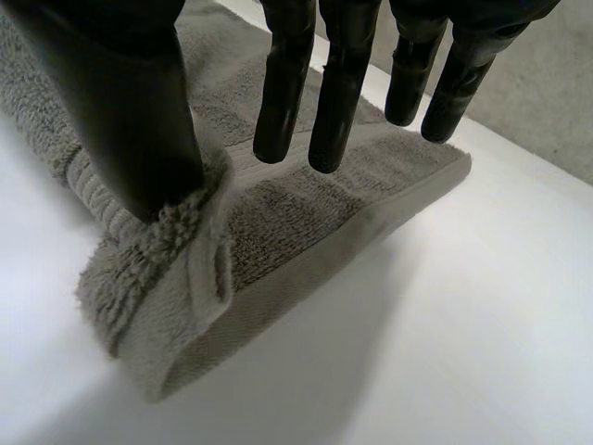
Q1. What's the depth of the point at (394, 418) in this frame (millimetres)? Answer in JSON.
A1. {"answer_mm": 213}

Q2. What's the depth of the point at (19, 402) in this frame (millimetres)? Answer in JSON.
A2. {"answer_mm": 166}

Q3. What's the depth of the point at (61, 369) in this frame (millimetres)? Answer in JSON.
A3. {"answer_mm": 179}

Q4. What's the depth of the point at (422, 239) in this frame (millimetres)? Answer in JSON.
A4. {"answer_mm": 323}

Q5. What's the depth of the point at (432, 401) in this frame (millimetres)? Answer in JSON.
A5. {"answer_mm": 226}

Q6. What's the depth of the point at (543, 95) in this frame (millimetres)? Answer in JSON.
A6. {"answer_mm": 541}

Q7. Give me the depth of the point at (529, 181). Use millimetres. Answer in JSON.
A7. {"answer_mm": 472}

